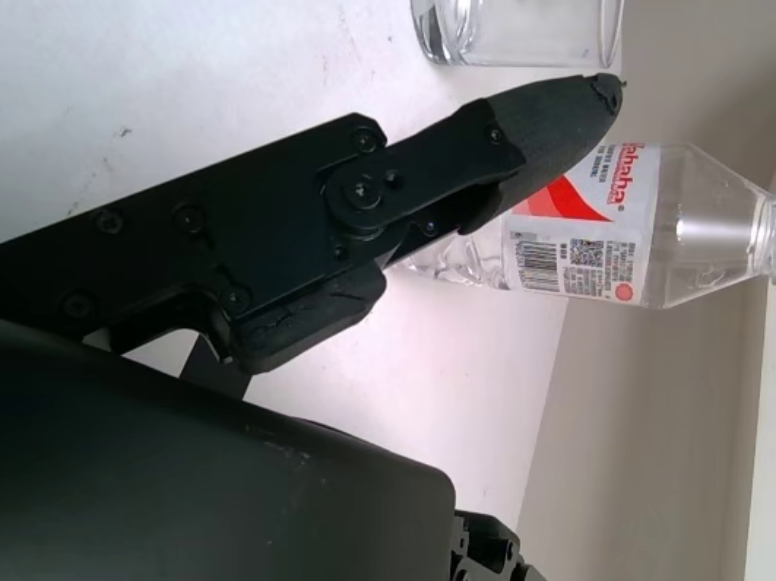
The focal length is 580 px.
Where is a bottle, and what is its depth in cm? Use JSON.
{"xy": [649, 225], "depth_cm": 19.7}
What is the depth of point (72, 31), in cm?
11.6
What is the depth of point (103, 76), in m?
0.124
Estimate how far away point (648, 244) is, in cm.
19.9
